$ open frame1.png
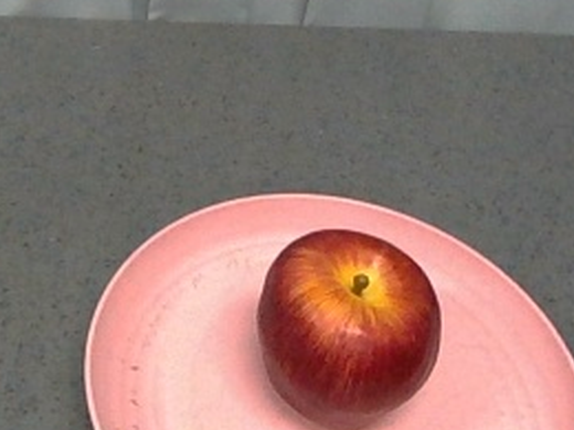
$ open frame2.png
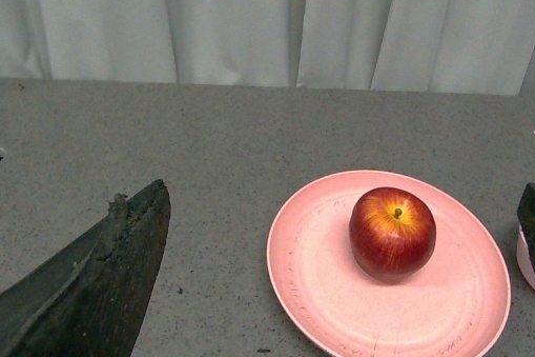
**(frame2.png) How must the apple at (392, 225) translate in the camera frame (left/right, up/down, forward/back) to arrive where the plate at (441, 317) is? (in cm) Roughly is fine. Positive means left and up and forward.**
[-5, -8, 0]

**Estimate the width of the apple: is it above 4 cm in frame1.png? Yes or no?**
yes

